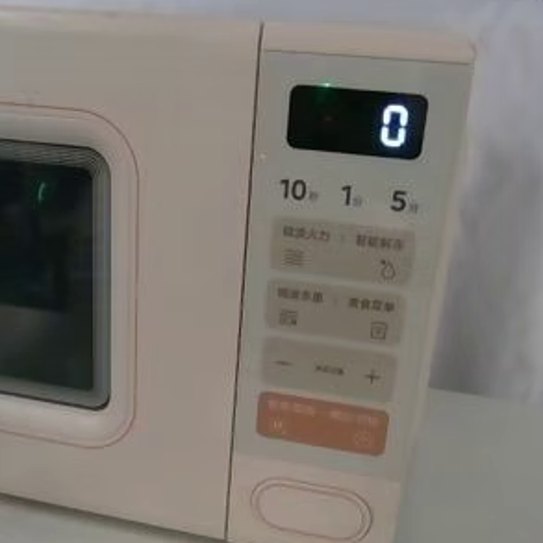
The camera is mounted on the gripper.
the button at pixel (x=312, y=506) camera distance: 345 millimeters
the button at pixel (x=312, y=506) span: 58 millimeters
